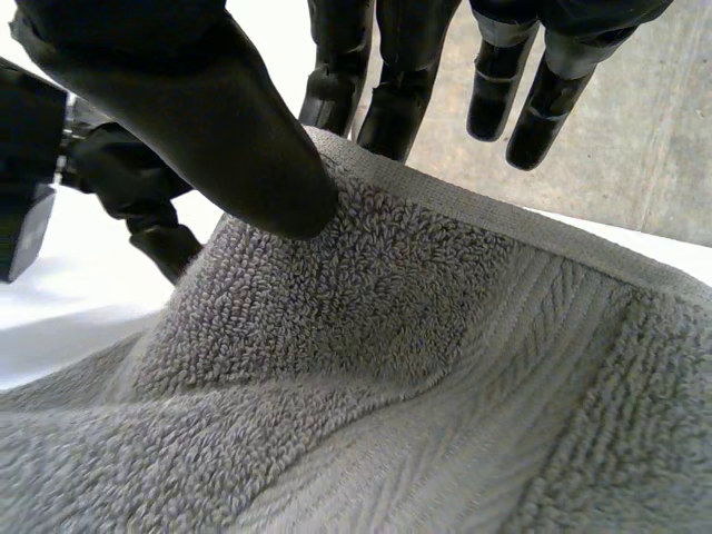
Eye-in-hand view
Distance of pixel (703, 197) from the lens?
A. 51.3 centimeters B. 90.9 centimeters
A
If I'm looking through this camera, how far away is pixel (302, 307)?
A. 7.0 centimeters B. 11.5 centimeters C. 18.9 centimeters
B
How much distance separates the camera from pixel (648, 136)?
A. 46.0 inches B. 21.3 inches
B
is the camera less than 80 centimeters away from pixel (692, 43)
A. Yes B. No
A
